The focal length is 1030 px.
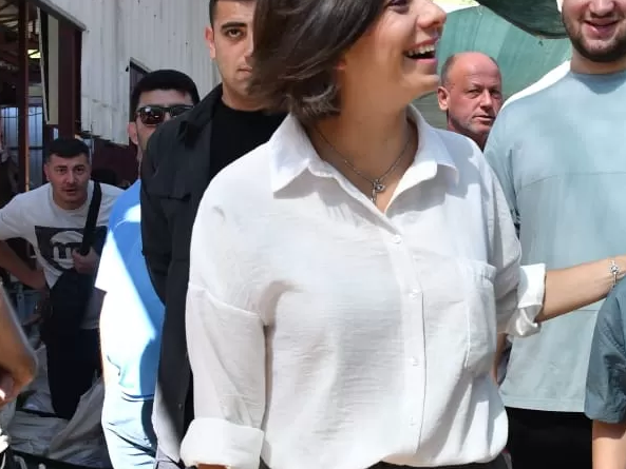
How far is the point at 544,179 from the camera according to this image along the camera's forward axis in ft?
9.16

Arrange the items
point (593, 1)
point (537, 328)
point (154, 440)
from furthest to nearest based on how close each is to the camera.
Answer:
point (154, 440) → point (593, 1) → point (537, 328)

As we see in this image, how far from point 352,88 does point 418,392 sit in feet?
1.80

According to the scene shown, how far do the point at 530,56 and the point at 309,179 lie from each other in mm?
9143

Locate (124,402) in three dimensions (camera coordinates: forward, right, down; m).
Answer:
(3.50, -0.61, 0.55)

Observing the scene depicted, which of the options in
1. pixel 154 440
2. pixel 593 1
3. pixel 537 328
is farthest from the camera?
pixel 154 440

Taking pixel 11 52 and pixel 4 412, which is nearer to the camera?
pixel 4 412

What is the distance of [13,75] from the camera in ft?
35.9

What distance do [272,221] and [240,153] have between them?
119 centimetres

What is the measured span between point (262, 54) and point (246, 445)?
26.8 inches

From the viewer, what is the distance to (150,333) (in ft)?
11.3

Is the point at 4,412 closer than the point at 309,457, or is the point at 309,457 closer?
the point at 309,457

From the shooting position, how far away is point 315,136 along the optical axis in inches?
74.0

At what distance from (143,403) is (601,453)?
169 centimetres

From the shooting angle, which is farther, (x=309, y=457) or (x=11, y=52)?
(x=11, y=52)

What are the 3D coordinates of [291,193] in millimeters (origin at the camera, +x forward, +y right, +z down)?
(1760, -33, -69)

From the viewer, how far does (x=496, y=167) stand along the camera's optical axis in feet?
9.63

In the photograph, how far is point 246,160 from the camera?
1837mm

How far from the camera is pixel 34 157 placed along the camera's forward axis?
28.7 ft

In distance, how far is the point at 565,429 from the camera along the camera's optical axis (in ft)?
8.97

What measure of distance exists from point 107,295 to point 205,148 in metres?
0.86

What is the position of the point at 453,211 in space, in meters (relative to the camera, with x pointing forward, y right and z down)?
(1.83, 0.25, -0.04)

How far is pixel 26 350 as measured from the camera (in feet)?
8.10
